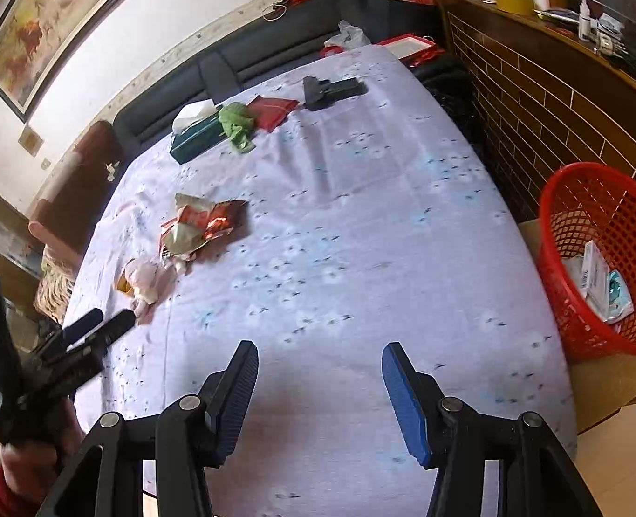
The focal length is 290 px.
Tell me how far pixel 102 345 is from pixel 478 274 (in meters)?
0.341

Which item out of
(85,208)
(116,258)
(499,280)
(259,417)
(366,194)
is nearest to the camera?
(499,280)

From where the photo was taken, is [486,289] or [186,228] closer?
[486,289]

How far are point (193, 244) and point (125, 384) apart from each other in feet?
0.778

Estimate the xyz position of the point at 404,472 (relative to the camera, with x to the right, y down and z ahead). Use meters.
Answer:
(0.067, 0.164, 0.168)

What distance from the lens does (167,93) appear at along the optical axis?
1.346 metres

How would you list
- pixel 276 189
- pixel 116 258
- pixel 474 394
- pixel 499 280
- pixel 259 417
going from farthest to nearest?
pixel 116 258
pixel 276 189
pixel 259 417
pixel 499 280
pixel 474 394

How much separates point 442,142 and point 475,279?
0.633ft

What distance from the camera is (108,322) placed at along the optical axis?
0.208 m

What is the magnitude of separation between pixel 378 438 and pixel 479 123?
1.088 meters

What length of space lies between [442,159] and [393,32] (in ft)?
3.692

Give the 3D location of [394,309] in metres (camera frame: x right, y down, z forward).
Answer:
(0.068, 0.045, 0.245)

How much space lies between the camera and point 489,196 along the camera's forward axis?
261mm

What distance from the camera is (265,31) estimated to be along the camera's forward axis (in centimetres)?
112.6

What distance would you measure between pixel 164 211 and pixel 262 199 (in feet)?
0.814

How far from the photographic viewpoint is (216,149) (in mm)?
538

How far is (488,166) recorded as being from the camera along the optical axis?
0.950m

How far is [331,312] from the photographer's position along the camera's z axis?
26.9 centimetres

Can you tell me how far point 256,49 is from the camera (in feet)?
3.919

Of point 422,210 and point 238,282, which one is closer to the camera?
point 422,210

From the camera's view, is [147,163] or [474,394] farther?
[147,163]

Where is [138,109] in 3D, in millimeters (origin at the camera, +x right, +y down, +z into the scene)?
(-1162, -988, 1406)

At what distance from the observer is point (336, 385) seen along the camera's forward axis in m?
0.230
